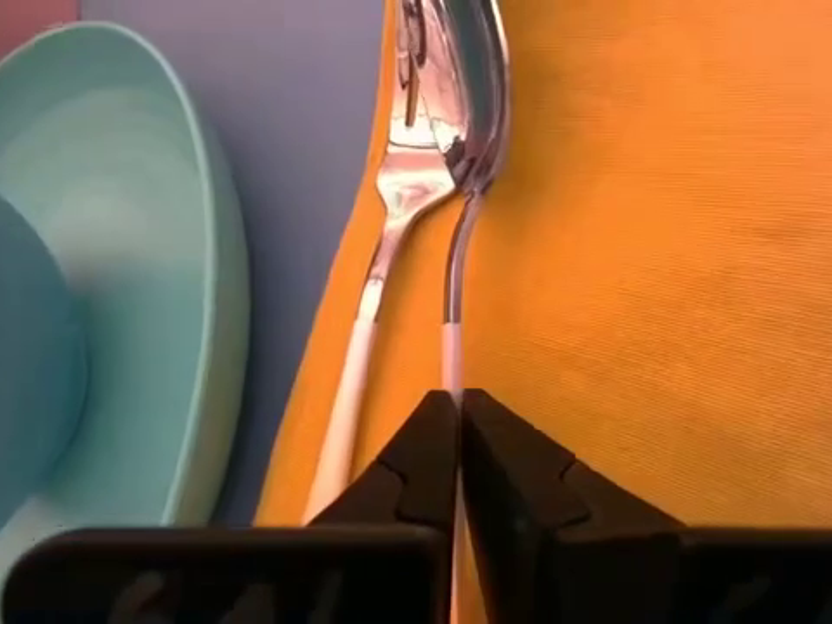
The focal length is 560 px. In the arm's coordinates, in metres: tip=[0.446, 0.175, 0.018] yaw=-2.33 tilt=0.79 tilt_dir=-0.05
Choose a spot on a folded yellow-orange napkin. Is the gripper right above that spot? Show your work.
Folded yellow-orange napkin: at (709, 260)
Where the gripper would land: (476, 407)
Gap right in the picture: about 0.046 m
Gap up in the picture: about 0.024 m
Picture right, in the arm's axes = (cos(yaw), sin(yaw)) = (cos(-2.33), sin(-2.33)) = (-0.688, -0.725)
Picture up, in the arm's axes = (-sin(yaw), cos(yaw)) = (0.725, -0.688)
Move = gap right * picture right + gap up * picture up = 0.046 * (-0.688, -0.725) + 0.024 * (0.725, -0.688) = (-0.014, -0.050) m
Target = tip + move = (0.446, 0.175) + (-0.014, -0.050) = (0.432, 0.125) m
Length of the move = sqrt((-0.014)^2 + (-0.050)^2) = 0.052 m
Lined up (within 0.02 m)? 0.052 >= 0.02, so no
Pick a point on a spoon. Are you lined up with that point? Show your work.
Spoon: at (470, 104)
Where the gripper would land: (476, 407)
Gap right in the picture: about 0.006 m
Gap up in the picture: about 0.062 m
Picture right, in the arm's axes = (cos(yaw), sin(yaw)) = (cos(-2.33), sin(-2.33)) = (-0.688, -0.725)
Picture up, in the arm's axes = (-sin(yaw), cos(yaw)) = (0.725, -0.688)
Move = gap right * picture right + gap up * picture up = 0.006 * (-0.688, -0.725) + 0.062 * (0.725, -0.688) = (0.041, -0.047) m
Target = tip + move = (0.446, 0.175) + (0.041, -0.047) = (0.487, 0.128) m
Length of the move = sqrt(0.041^2 + (-0.047)^2) = 0.062 m
Lined up (within 0.02 m)? 0.062 >= 0.02, so no
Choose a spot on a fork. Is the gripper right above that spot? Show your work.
Fork: at (392, 208)
Where the gripper would land: (476, 407)
Gap right in the picture: about -0.017 m
Gap up in the picture: about 0.046 m
Picture right, in the arm's axes = (cos(yaw), sin(yaw)) = (cos(-2.33), sin(-2.33)) = (-0.688, -0.725)
Picture up, in the arm's axes = (-sin(yaw), cos(yaw)) = (0.725, -0.688)
Move = gap right * picture right + gap up * picture up = -0.017 * (-0.688, -0.725) + 0.046 * (0.725, -0.688) = (0.045, -0.019) m
Target = tip + move = (0.446, 0.175) + (0.045, -0.019) = (0.491, 0.156) m
Length of the move = sqrt(0.045^2 + (-0.019)^2) = 0.049 m
Lined up (within 0.02 m)? 0.049 >= 0.02, so no
